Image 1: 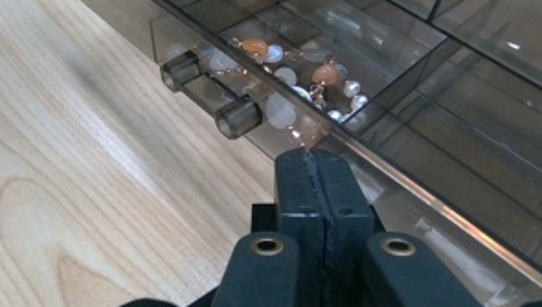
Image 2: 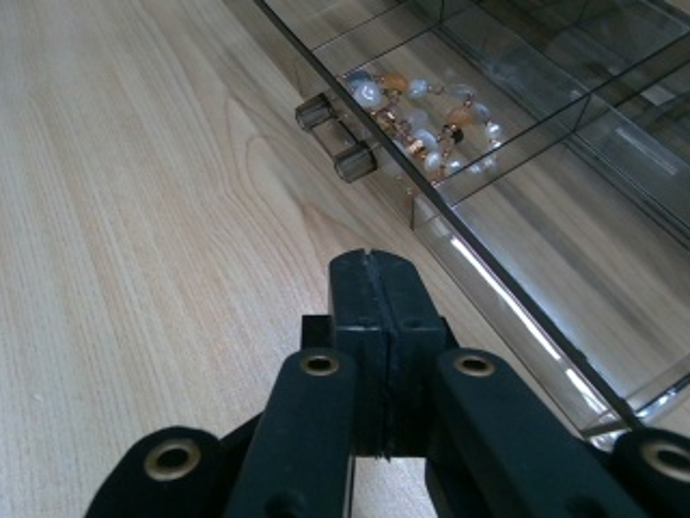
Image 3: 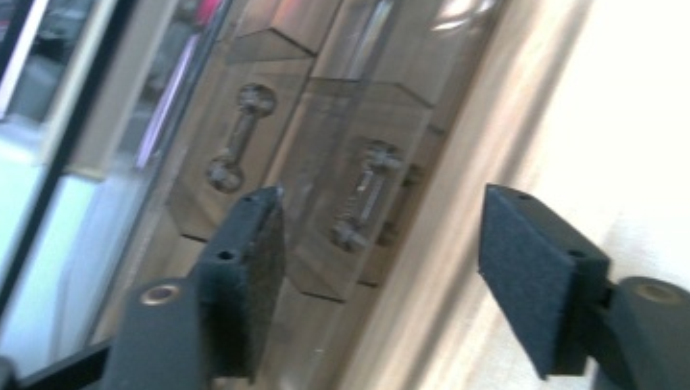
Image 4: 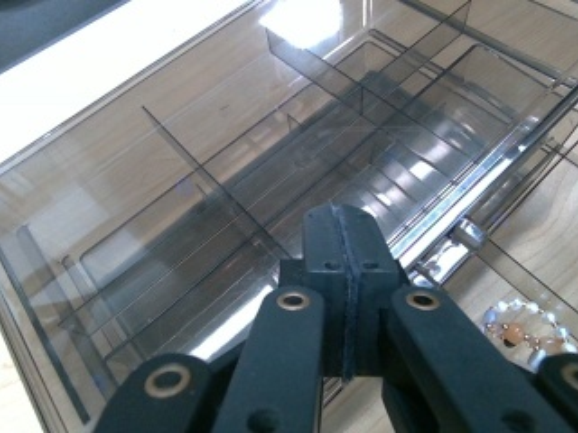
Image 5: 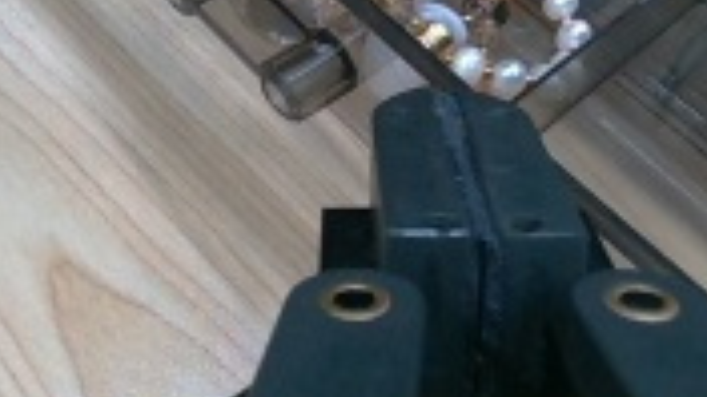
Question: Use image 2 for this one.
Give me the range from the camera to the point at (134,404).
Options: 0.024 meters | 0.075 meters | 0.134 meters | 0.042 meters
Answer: 0.134 meters

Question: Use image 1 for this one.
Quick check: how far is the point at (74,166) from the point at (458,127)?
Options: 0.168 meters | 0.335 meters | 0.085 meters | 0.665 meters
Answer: 0.168 meters

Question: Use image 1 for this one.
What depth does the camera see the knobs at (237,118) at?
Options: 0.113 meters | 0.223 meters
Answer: 0.113 meters

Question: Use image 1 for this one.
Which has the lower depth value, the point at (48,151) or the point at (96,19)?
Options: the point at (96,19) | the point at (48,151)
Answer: the point at (48,151)

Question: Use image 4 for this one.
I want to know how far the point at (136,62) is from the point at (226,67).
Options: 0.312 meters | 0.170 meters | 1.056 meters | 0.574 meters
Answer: 0.170 meters

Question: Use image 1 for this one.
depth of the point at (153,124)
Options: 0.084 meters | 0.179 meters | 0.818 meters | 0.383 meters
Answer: 0.179 meters

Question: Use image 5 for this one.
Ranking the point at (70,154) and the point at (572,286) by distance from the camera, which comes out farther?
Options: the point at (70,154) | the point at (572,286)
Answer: the point at (70,154)

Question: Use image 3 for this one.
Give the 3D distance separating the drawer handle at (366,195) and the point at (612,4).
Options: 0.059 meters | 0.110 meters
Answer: 0.110 meters

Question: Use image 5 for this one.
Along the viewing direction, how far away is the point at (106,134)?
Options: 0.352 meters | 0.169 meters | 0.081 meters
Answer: 0.169 meters

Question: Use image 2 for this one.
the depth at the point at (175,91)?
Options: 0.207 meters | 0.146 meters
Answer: 0.207 meters

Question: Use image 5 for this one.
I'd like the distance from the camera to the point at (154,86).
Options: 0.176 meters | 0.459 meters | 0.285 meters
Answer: 0.176 meters

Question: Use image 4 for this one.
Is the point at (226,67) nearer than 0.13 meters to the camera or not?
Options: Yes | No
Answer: No

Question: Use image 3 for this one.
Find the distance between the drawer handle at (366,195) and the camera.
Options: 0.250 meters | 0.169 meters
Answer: 0.169 meters

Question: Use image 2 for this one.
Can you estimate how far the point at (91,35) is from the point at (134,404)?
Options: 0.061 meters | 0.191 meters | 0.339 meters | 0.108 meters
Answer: 0.191 meters

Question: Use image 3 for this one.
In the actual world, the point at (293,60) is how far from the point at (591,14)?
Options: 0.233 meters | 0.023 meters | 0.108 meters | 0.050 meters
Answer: 0.108 meters

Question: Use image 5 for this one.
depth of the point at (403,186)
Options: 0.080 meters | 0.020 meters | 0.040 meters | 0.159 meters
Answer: 0.080 meters

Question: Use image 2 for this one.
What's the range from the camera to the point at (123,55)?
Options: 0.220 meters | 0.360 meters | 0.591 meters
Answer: 0.220 meters

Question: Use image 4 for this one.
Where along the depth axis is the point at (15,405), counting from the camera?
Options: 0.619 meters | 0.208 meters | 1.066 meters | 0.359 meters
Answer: 0.208 meters

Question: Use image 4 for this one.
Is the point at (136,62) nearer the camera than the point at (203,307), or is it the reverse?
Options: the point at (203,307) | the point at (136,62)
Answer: the point at (203,307)

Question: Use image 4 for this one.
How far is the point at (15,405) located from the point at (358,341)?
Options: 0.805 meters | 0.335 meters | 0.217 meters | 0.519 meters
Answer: 0.217 meters

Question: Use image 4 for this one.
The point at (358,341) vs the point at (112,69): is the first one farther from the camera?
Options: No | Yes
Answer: No

